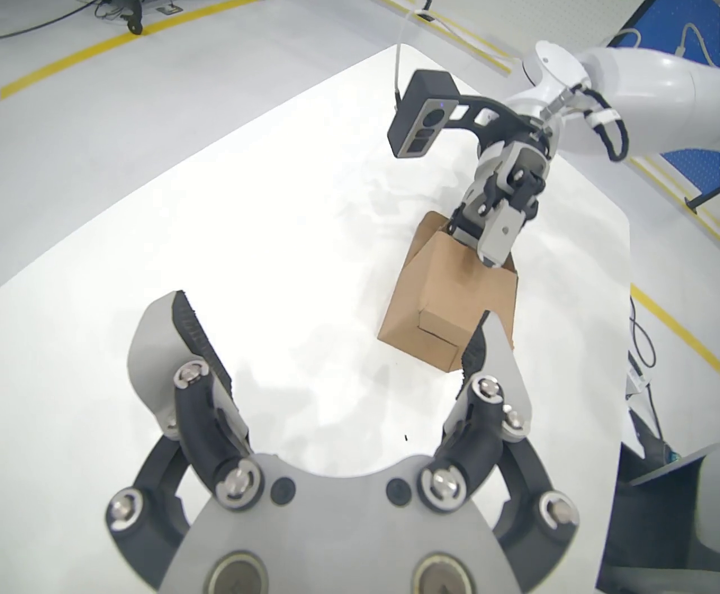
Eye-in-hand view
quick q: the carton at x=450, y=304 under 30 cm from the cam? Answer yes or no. yes
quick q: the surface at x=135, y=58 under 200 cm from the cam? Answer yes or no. yes
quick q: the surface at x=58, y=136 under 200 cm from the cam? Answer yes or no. yes
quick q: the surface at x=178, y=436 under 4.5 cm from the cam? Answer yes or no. no
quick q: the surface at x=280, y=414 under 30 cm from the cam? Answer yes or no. yes
